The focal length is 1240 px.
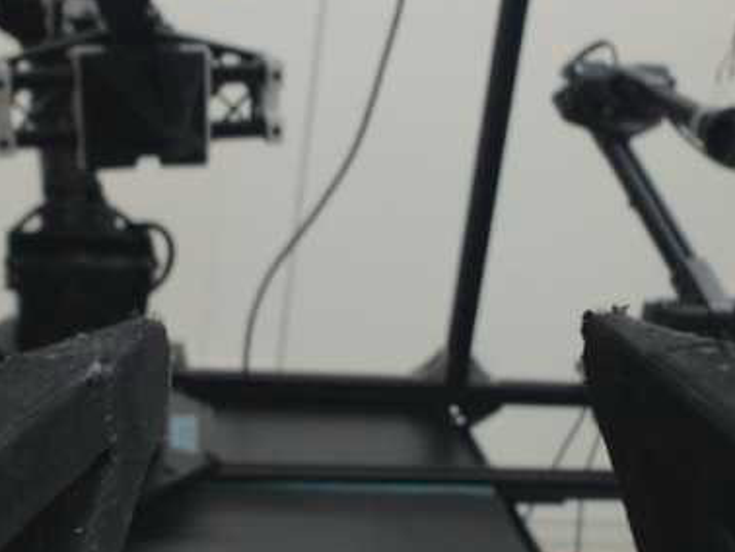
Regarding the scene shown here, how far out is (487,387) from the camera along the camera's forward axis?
1.03 meters

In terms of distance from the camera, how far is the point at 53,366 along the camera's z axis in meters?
0.14

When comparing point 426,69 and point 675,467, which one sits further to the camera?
point 426,69

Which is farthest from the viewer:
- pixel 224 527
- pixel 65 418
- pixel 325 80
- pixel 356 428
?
pixel 325 80

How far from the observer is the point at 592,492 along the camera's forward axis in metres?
0.91

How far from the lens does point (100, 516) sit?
14.1 centimetres

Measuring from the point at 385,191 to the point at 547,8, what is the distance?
34.3cm

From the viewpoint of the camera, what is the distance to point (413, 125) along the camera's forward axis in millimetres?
1784

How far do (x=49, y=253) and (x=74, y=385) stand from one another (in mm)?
717

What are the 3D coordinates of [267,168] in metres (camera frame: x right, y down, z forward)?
(-0.140, -0.149, 1.748)

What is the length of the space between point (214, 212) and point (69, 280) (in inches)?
36.80

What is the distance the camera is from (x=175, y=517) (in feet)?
2.68

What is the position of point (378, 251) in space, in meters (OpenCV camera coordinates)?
(0.014, -0.035, 1.827)

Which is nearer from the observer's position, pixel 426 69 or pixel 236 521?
pixel 236 521

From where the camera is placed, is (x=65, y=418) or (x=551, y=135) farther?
(x=551, y=135)

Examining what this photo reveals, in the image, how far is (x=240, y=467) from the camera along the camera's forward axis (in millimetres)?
867

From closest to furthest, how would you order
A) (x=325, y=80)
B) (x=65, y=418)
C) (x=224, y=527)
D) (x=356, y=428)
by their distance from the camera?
1. (x=65, y=418)
2. (x=224, y=527)
3. (x=356, y=428)
4. (x=325, y=80)

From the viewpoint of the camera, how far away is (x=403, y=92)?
1766 millimetres

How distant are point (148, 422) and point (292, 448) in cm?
77.3

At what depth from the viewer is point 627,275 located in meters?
1.90

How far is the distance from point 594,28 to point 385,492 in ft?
3.55

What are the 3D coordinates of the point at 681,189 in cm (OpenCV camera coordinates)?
(47.7, -13.2, 190.5)

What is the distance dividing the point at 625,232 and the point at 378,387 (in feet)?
3.14
